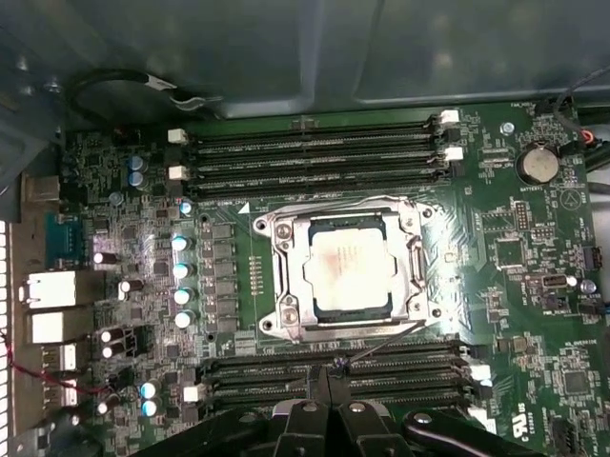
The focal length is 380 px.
(1) What's the distance from my viewpoint to pixel (401, 149)? (in mm) No need to be exact.
Solution: roughly 216 mm
(2) The motherboard at (534, 287) is how far from the camera? (in mm) No need to be exact.
Solution: roughly 214 mm
(3) From where this photo was taken, how far away is the socket at (287, 287)? (in mm) No need to be exact.
Solution: roughly 210 mm
(4) What distance is the cpu at (348, 271) from the camera at? (in mm) No need to be exact.
Solution: roughly 207 mm
(5) Tell me which of pixel (101, 86) and pixel (561, 99) is more distant from the lens.
Solution: pixel (561, 99)
